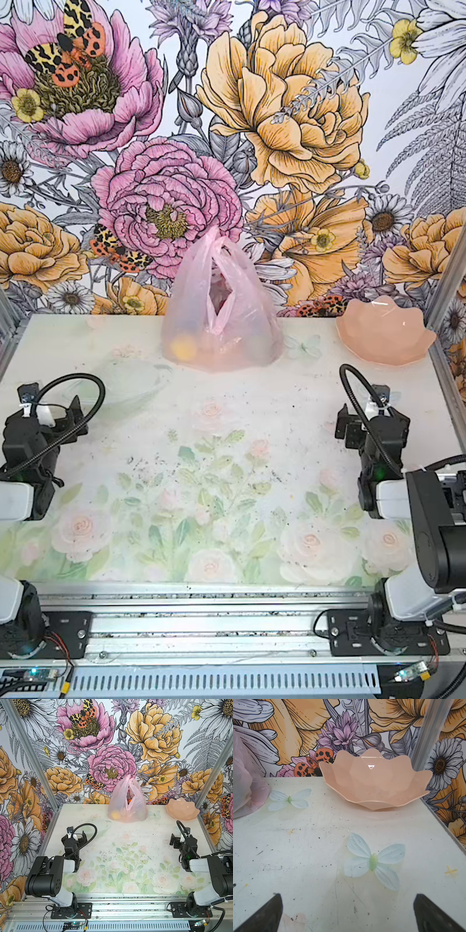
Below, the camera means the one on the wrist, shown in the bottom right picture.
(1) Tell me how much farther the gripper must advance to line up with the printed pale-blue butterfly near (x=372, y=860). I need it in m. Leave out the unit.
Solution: 0.112
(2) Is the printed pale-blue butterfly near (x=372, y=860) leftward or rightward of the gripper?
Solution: right
